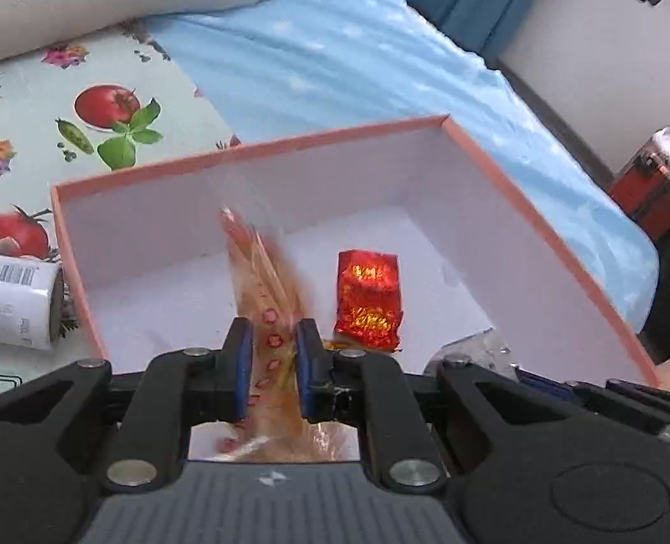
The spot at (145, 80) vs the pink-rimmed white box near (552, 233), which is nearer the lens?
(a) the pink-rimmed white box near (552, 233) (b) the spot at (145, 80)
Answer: (a) the pink-rimmed white box near (552, 233)
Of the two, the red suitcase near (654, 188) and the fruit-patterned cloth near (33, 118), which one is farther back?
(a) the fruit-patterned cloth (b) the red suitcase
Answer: (b) the red suitcase
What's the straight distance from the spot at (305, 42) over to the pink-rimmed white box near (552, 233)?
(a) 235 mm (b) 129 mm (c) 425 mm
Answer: (c) 425 mm
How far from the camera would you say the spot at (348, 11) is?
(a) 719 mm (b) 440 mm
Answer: (a) 719 mm
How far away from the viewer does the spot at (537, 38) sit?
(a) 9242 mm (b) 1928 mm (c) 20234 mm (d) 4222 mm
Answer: (b) 1928 mm
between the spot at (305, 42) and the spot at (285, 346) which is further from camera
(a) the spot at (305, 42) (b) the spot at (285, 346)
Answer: (a) the spot at (305, 42)
